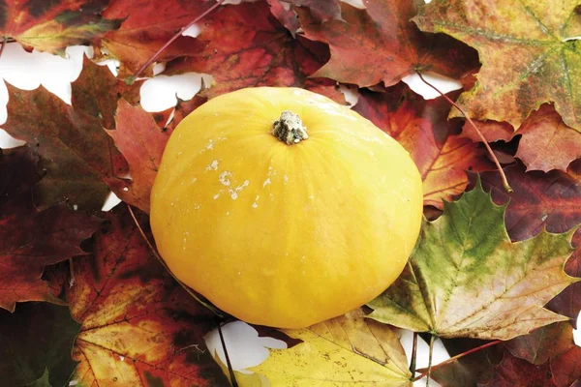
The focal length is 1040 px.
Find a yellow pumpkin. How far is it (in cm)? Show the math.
Location: (285, 207)
Endpoints: (153, 186), (418, 228)
Size in pixels = sqrt((418 - 153)**2 + (228 - 186)**2) = 268 px
True size ~ 15.9 cm
Depth = focal length * true size / size in pixels = 1040 * 15.9 / 268 = 61.7 cm
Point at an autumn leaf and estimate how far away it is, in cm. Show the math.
Location: (426, 141)
Endpoints: (360, 90), (467, 181)
Size in pixels = sqrt((467 - 360)**2 + (181 - 90)**2) = 140 px
True size ~ 9.8 cm
Depth = focal length * true size / size in pixels = 1040 * 9.8 / 140 = 72.8 cm
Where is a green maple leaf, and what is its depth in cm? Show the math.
Location: (477, 276)
Endpoints: (369, 305), (566, 258)
Size in pixels = sqrt((566 - 369)**2 + (305 - 258)**2) = 203 px
True size ~ 12.8 cm
Depth = focal length * true size / size in pixels = 1040 * 12.8 / 203 = 65.6 cm
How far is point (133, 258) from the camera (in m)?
0.666
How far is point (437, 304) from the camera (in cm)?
65.2
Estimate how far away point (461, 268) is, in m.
0.654
